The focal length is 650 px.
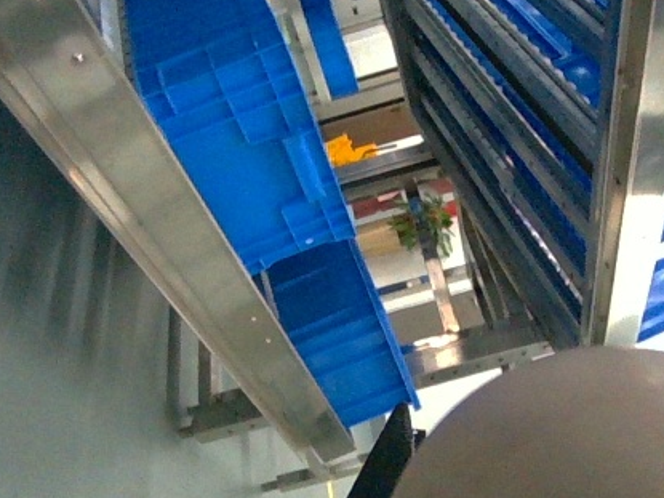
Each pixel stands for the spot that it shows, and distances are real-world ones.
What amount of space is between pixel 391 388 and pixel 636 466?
107.2cm

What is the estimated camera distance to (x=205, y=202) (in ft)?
2.428

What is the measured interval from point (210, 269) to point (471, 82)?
2.342ft

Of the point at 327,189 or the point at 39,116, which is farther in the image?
the point at 327,189

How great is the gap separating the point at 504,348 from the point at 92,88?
936mm

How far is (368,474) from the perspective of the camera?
9.8 cm

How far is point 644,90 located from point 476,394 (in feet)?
2.136

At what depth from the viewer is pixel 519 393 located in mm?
81

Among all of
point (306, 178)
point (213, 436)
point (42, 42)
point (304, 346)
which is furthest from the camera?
point (213, 436)

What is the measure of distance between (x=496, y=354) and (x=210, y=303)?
681mm

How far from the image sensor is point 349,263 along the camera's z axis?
1.045 m

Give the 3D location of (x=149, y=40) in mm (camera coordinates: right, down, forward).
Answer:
(-193, -222, 712)

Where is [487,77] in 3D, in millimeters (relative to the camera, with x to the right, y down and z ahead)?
(291, -321, 1185)

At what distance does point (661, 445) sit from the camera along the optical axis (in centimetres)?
6.8

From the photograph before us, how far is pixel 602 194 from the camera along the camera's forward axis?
75.2cm

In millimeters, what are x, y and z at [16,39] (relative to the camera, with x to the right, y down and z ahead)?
(-247, -165, 533)

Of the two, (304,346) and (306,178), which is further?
(304,346)

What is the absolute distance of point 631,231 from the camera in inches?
31.61

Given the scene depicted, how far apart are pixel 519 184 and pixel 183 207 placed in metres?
0.734

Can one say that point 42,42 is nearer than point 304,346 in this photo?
Yes

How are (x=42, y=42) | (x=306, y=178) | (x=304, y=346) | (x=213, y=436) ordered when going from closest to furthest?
(x=42, y=42) → (x=306, y=178) → (x=304, y=346) → (x=213, y=436)

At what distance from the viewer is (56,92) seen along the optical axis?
1.872 feet

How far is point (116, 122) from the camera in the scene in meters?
0.595
